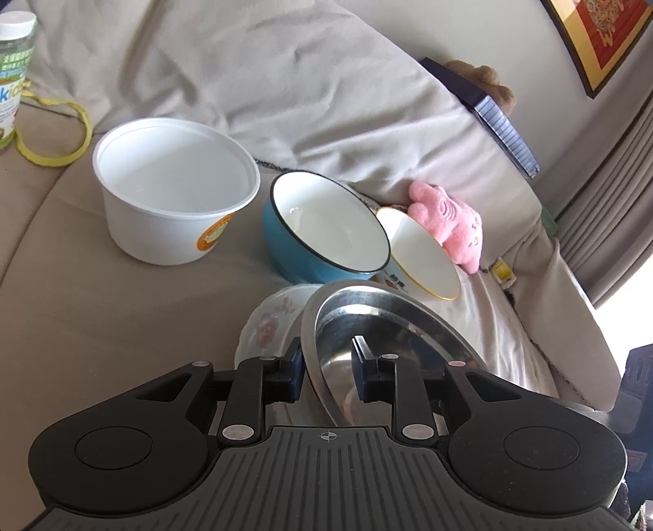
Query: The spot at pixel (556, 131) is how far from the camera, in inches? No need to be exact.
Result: I'd say 34in.
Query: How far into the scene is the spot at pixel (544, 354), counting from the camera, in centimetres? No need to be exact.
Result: Roughly 67cm.
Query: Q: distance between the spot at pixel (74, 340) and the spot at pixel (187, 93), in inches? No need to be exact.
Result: Roughly 15in.
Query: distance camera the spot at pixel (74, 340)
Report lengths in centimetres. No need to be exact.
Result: Depth: 16cm.
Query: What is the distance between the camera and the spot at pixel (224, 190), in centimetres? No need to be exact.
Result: That's 26cm.
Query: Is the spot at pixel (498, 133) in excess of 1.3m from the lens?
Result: no
